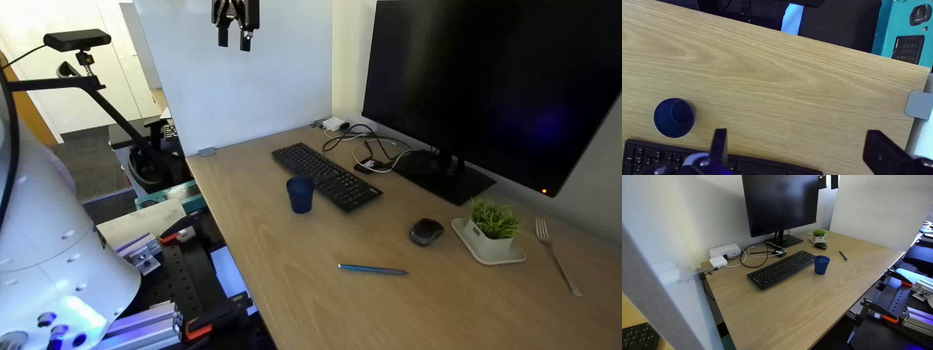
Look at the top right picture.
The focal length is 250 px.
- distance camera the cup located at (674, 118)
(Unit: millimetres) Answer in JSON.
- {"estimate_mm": 540}
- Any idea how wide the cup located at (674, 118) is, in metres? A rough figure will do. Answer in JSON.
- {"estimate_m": 0.09}
